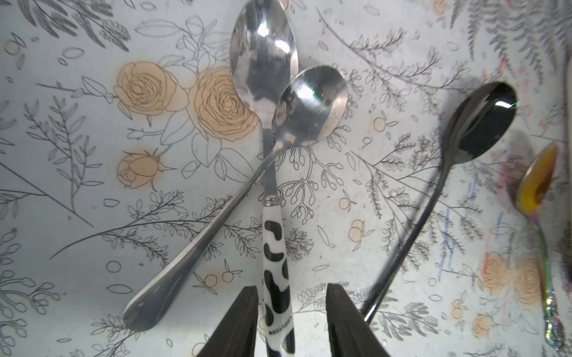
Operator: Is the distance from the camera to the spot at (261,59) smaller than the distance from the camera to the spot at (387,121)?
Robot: Yes.
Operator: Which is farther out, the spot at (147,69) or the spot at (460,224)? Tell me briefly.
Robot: The spot at (460,224) is farther.
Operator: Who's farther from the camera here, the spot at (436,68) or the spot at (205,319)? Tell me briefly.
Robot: That would be the spot at (436,68).
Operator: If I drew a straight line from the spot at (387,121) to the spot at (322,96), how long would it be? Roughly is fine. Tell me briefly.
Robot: Close to 2 inches.
